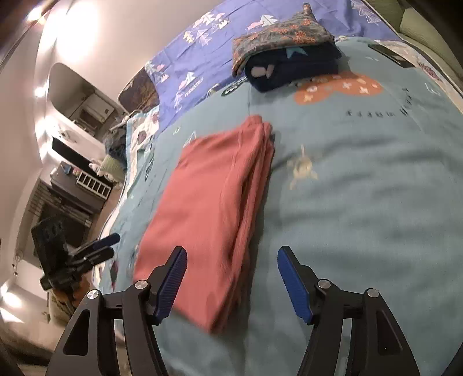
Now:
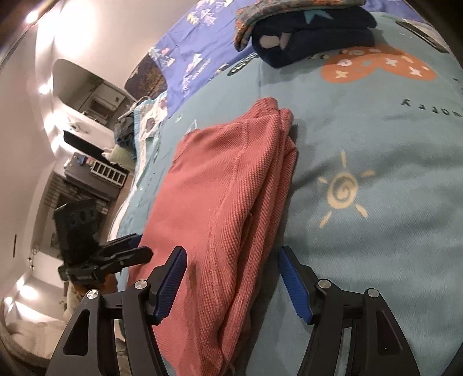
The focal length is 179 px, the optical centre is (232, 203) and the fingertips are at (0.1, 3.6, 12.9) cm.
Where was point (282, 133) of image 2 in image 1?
[264, 138]
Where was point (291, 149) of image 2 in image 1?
[270, 148]
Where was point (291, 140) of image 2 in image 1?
[270, 142]
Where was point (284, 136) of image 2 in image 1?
[266, 140]
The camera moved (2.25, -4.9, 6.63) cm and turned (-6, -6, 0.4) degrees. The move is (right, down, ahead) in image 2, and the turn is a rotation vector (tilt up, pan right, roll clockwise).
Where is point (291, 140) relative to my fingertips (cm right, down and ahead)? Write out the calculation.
Same point in image 1: (270, 142)
Lens distortion: small
Without the rotation = (270, 142) rotated by (6, 6, -0.4) degrees = (292, 118)
Disparity in y = 118 - 140 = -22 px
Pixels from centre = 118 - 203 = -85 px
Depth = (focal length × move down - pixels from centre × move ahead) / disparity = (179 × (-4.9) - (-85) × 6.63) / (-22) = (-877.1 - (-563.55)) / (-22) = -313.55 / (-22) = 14.3 cm
Right of the camera ≈ 5.1 cm
Down from the camera ≈ -5.5 cm
From the fingertips = (right, down, depth) - fingertips = (5.1, -5.5, 14.3) - (0.1, 3.6, 12.9) = (5.0, -9.1, 1.4) cm
Between the fingers? no
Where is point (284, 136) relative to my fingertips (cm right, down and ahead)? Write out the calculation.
Same point in image 1: (266, 140)
Lens distortion: too large to triangulate
Estimated depth ≈ 12.8 cm
Right of the camera ≈ 4.1 cm
Down from the camera ≈ -5.2 cm
From the fingertips = (right, down, depth) - fingertips = (4.1, -5.2, 12.8) - (0.1, 3.6, 12.9) = (4.0, -8.8, -0.1) cm
Between the fingers? no
